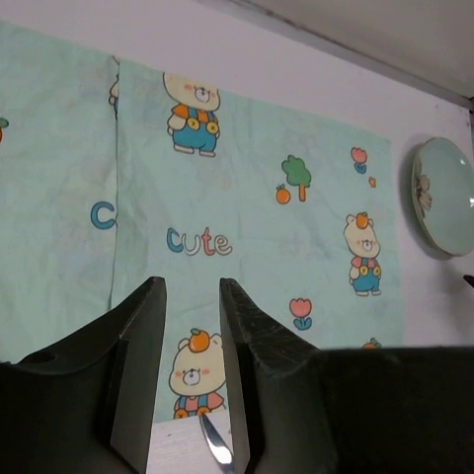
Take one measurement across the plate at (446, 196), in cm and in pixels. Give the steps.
Actual size ≈ 20.5 cm
Edge pixels: (440, 137), (450, 255)
Size in pixels = √((450 − 440)² + (255 − 137)²) = 118 px
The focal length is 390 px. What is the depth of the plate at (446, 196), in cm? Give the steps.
Distance from the camera = focal length × actual size / size in pixels = 390 × 20.5 / 118 = 67.8 cm
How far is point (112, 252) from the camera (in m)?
0.368
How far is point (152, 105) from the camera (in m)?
0.407
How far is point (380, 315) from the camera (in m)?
0.543
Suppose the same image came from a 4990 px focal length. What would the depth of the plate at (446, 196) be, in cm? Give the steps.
Distance from the camera = focal length × actual size / size in pixels = 4990 × 20.5 / 118 = 866.9 cm
